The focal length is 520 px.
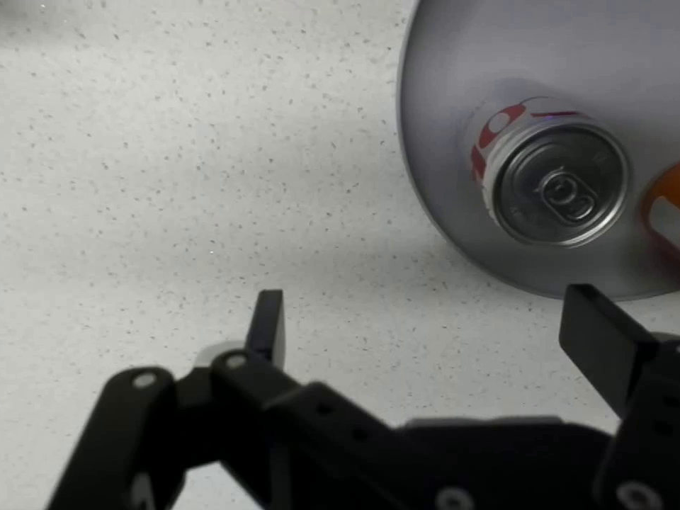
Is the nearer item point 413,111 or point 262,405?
point 262,405

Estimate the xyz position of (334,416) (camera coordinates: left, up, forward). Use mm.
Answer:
(1, -28, 91)

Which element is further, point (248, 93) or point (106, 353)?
point (106, 353)

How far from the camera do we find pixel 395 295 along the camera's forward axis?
0.353m

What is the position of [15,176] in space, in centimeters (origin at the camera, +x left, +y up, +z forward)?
(20.4, 4.9, 32.2)

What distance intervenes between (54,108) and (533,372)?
0.361 m

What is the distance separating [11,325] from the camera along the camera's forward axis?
372 millimetres

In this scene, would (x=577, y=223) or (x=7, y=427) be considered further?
(x=7, y=427)

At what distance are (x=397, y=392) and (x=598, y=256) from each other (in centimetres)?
16.8

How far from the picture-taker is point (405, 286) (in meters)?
0.350

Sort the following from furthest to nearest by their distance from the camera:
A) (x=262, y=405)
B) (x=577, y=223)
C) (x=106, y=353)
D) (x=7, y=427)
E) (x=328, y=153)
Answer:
(x=7, y=427), (x=106, y=353), (x=328, y=153), (x=577, y=223), (x=262, y=405)

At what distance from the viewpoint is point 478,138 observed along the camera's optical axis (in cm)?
28.2

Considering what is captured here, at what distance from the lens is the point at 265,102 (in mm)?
298

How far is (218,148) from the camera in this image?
1.019 feet

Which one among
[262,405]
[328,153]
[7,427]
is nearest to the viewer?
[262,405]

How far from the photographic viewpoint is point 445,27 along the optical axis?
0.907 ft

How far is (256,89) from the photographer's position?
295 millimetres

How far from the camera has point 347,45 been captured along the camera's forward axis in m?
0.284

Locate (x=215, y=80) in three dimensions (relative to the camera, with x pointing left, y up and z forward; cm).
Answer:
(7.1, 9.9, 29.3)

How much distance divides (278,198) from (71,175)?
13.1cm

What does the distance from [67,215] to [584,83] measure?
1.054ft

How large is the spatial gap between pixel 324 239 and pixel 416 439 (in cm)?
24.9

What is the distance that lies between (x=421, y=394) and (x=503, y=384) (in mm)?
60
